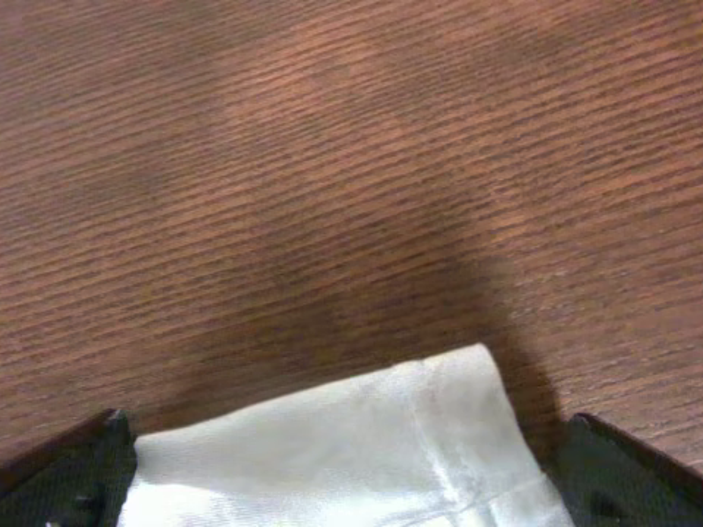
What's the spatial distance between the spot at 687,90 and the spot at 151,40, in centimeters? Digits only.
13.4
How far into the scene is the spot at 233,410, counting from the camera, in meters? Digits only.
0.107
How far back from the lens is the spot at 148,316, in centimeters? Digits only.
11.3
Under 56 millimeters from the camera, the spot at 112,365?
no
